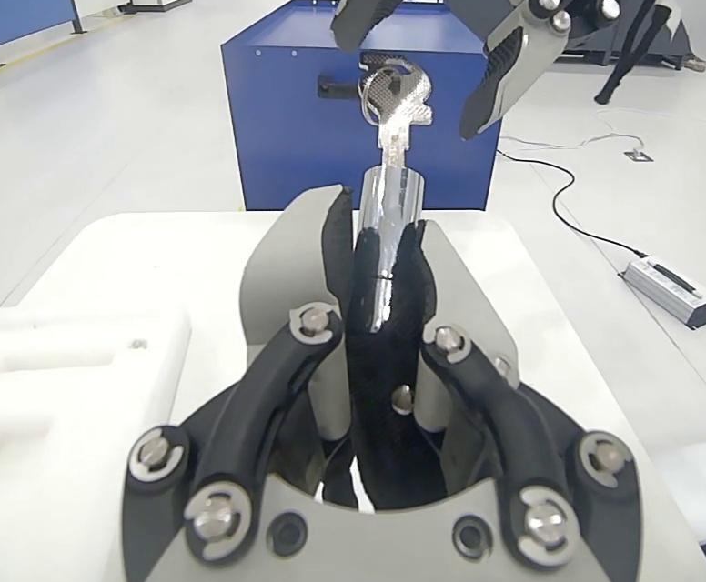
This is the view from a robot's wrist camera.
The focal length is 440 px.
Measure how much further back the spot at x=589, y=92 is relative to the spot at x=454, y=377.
roughly 304.2 cm

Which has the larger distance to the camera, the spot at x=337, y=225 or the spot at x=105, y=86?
the spot at x=105, y=86

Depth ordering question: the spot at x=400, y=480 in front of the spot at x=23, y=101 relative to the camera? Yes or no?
yes

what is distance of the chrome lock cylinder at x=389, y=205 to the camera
roughly 12.5 cm

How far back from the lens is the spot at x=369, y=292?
roughly 11.8 cm

